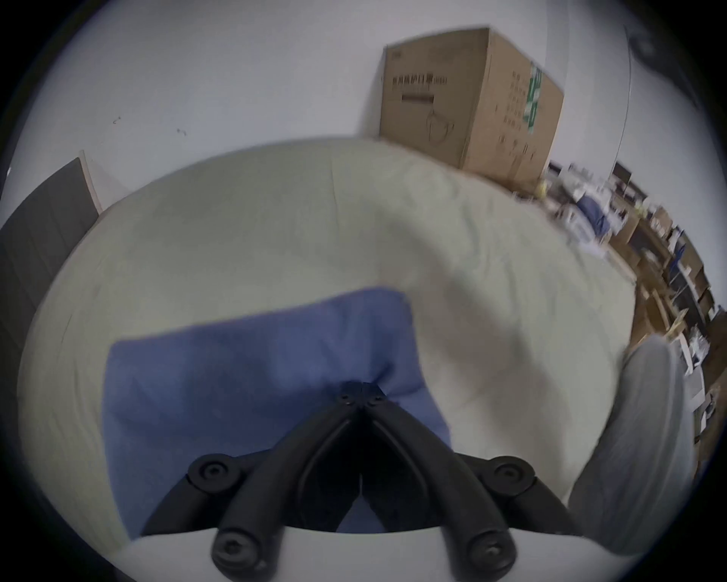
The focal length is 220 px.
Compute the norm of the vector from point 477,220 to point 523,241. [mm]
89 mm
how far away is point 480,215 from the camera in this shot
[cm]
32.6 cm
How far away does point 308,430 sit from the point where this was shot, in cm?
6.7 cm
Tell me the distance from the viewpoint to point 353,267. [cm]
20.9 cm
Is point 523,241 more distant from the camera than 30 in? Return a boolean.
false
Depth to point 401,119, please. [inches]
27.6 in
